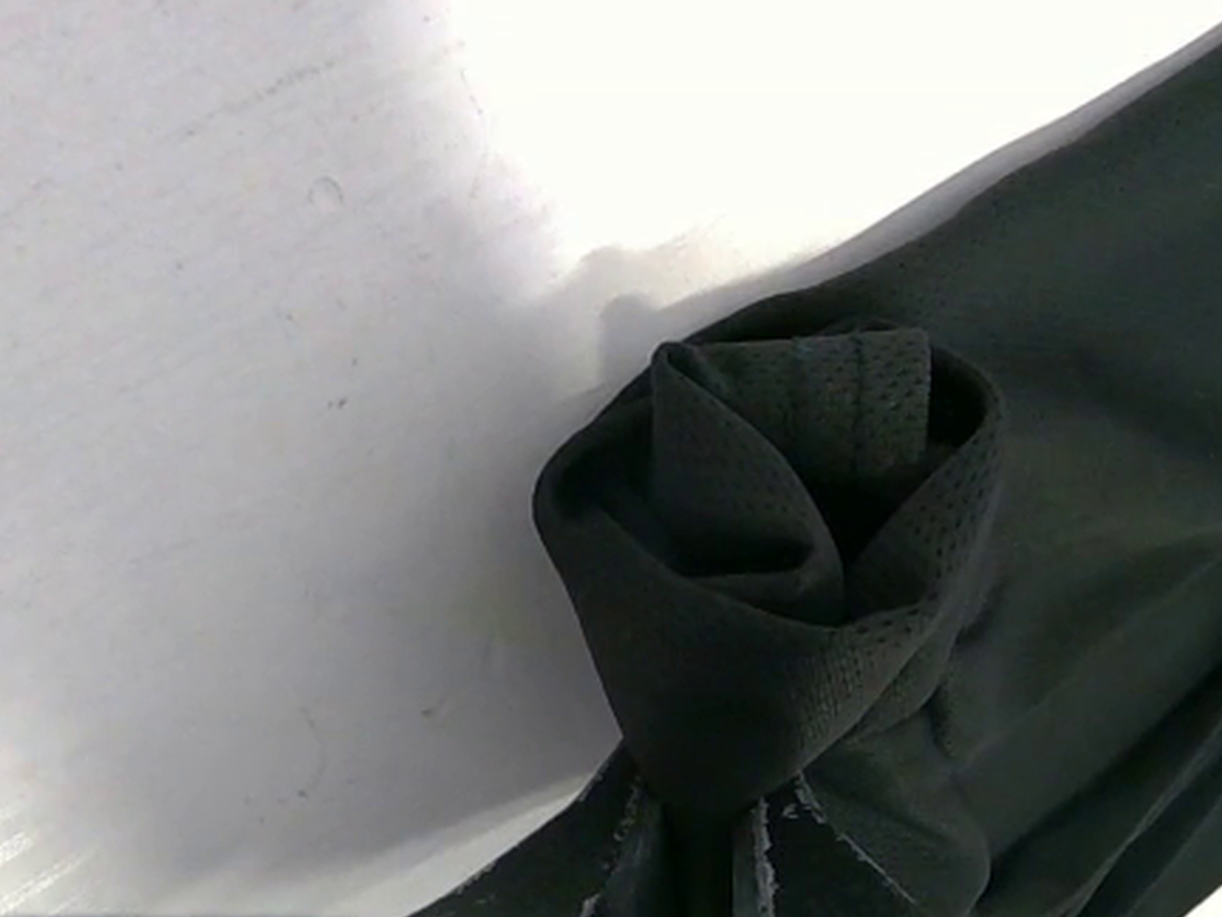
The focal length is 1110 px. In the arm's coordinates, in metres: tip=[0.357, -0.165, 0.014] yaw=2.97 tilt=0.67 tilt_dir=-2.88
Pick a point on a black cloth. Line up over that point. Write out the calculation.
Black cloth: at (1065, 530)
Spot straight below the gripper: (695, 724)
Error right in the image ≈ 0.065 m
Error up in the image ≈ 0.012 m
Image right, in the arm's axes = (cos(yaw), sin(yaw)) = (cos(2.97), sin(2.97)) = (-0.985, 0.171)
Image up, in the arm's axes = (-sin(yaw), cos(yaw)) = (-0.171, -0.985)
Move = error right × image right + error up × image up = 0.065 × (-0.985, 0.171) + 0.012 × (-0.171, -0.985) = (-0.066, -0.001) m
Target = tip + move = (0.357, -0.165) + (-0.066, -0.001) = (0.291, -0.166) m
Length of the move = √((-0.066)² + (-0.001)²) = 0.066 m
Lined up before the move (within 0.02 m)? 0.066 ≥ 0.02, so no
